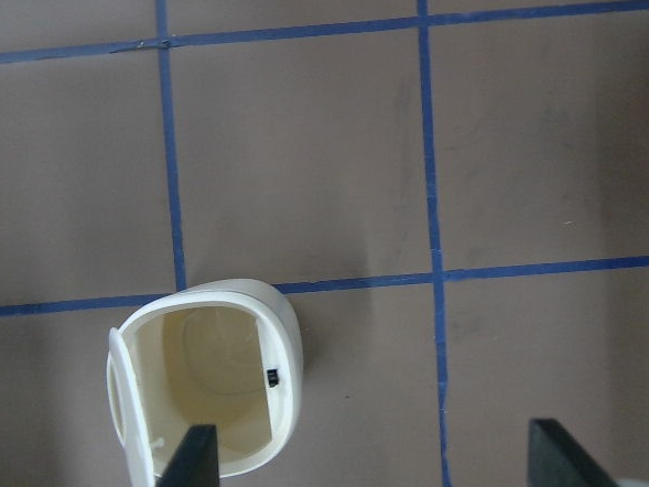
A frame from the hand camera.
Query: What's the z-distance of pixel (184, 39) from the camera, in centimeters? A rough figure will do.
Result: 47 centimeters
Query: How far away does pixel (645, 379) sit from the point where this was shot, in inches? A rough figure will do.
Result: 19 inches
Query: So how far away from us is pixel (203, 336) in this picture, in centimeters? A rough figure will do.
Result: 48 centimeters
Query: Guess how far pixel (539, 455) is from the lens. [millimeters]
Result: 136 millimeters
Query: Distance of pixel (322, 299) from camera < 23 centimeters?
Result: nope
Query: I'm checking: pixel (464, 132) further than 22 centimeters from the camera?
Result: yep
